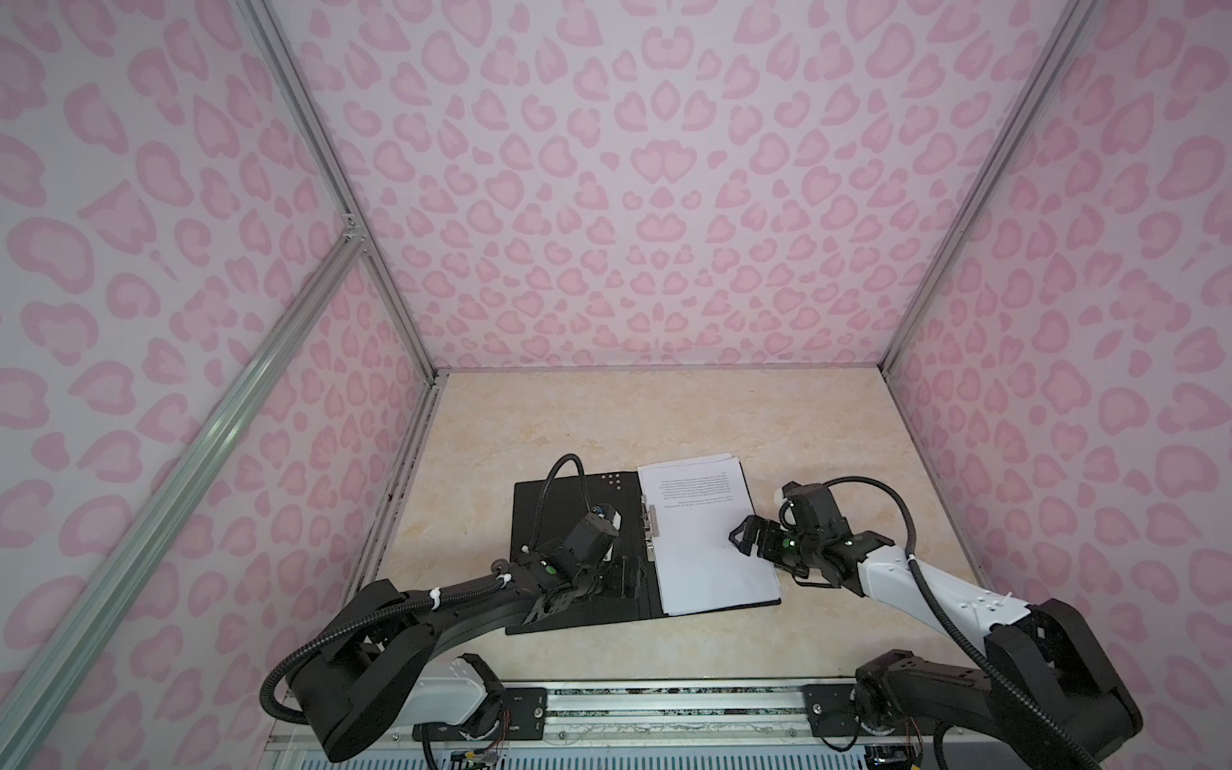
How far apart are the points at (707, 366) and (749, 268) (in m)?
0.287
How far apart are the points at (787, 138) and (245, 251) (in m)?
0.900
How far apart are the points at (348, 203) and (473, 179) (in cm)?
23.7
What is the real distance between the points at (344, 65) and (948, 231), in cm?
114.0
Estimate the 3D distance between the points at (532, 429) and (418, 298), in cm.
39.7
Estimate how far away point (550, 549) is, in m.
0.695
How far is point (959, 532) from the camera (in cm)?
99.5
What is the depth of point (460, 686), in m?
0.593
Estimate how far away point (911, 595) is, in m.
0.548
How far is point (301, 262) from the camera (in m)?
0.815
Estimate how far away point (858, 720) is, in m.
0.729
